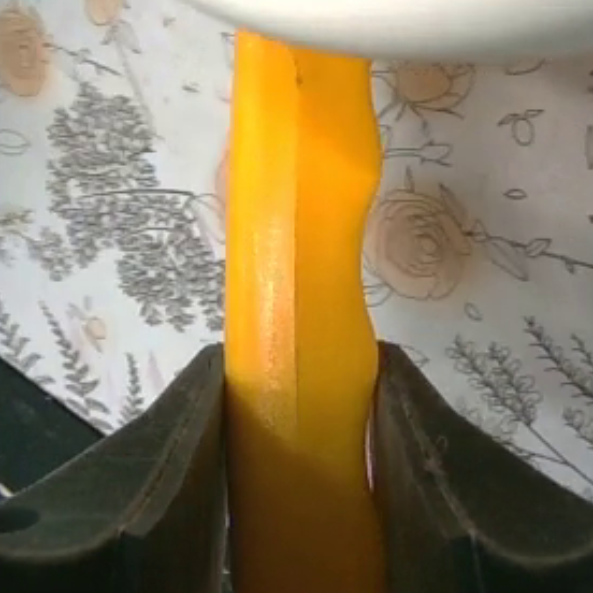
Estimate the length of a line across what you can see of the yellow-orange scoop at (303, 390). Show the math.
Real span ≈ 2.1 cm
Edges: (228, 391), (372, 390)
Apparent span = √((372 - 228)² + (391 - 390)²) = 144 px
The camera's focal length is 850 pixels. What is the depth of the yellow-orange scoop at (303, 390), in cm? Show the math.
Distance from the camera = focal length · real span / apparent span = 850 · 2.1 / 144 = 12.4 cm
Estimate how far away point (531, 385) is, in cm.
18.9
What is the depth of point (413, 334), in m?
0.204
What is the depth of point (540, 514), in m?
0.076
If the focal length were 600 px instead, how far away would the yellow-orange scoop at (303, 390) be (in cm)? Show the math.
Distance from the camera = focal length · real span / apparent span = 600 · 2.1 / 144 = 8.8 cm
